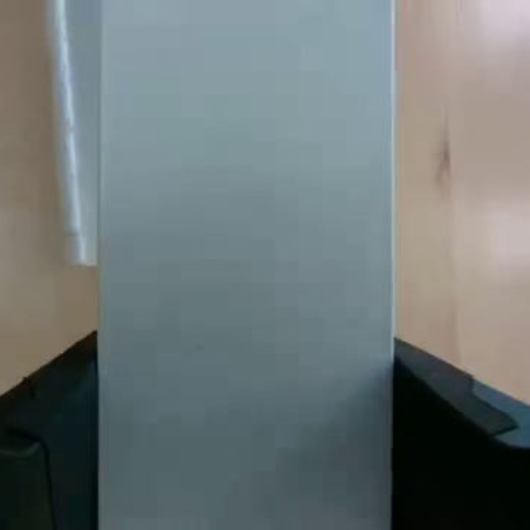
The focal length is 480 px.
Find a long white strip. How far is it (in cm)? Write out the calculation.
Position in the image: (245, 94)
Opposite edges: (100, 265), (390, 265)
Span in the image = 390 - 100 = 290 px
Real span ≈ 4.7 cm
Depth = focal length · real span / span in the image = 480 · 4.7 / 290 = 7.8 cm
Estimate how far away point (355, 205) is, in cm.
7.7
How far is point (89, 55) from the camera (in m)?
0.17
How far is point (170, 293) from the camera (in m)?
0.08
